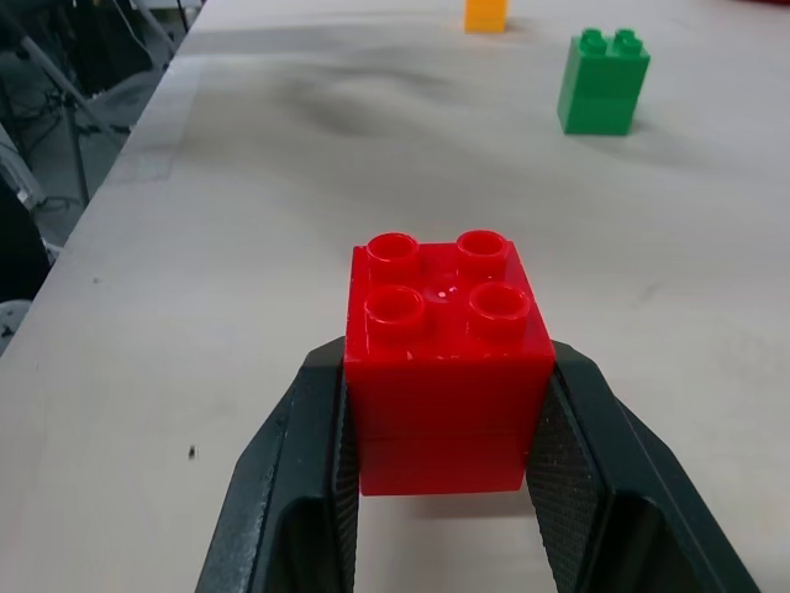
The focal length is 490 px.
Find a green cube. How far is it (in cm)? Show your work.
Location: (602, 79)
Edge pixels: (593, 134), (613, 33)
Span in the image = √((613 - 593)² + (134 - 33)²) = 103 px
Real span ≈ 4.6 cm
Distance from the camera = focal length × real span / span in the image = 490 × 4.6 / 103 = 21.9 cm
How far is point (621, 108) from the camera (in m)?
0.226
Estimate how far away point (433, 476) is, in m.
0.085
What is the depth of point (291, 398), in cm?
7.3
